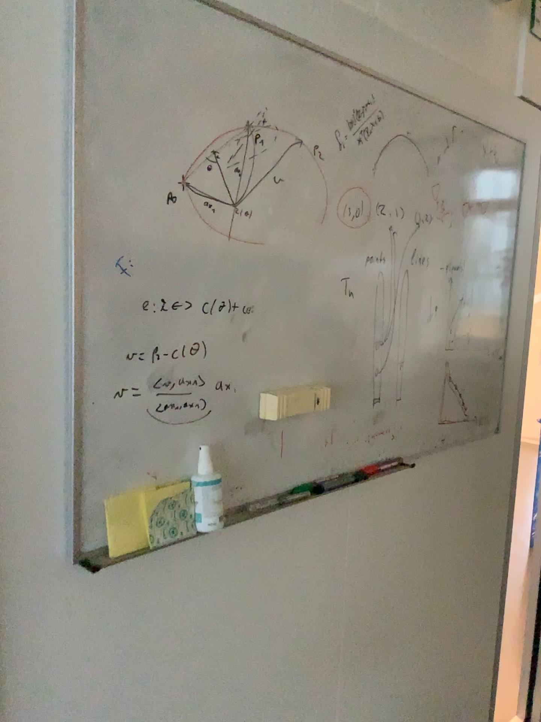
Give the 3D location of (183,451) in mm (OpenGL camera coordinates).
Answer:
(-127, -144, -882)

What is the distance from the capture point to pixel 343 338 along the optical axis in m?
1.11

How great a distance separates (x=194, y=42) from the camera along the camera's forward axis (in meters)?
0.81

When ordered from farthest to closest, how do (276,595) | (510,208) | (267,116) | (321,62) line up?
(510,208), (276,595), (321,62), (267,116)

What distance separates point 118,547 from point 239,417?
27 centimetres

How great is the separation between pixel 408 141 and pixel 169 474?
787 millimetres

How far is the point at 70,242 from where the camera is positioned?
2.38ft

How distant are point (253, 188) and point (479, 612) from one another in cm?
139

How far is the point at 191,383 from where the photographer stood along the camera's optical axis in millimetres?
877

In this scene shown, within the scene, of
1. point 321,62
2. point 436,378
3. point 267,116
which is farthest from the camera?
point 436,378

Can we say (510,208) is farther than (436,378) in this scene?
Yes

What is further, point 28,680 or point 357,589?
point 357,589

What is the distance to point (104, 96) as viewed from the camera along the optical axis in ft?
2.40

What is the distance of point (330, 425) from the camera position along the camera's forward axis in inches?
43.7

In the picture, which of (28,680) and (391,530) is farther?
(391,530)

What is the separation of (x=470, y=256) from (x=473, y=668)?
1168 mm

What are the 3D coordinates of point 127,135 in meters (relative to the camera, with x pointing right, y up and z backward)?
(-0.18, 0.27, -0.76)

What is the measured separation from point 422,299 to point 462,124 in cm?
40

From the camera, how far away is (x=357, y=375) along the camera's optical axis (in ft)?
3.78

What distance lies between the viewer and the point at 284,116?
0.94m

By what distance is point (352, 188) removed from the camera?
1.08 m

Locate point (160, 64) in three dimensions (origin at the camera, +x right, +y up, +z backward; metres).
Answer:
(-0.14, 0.37, -0.78)

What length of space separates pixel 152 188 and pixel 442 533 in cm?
113
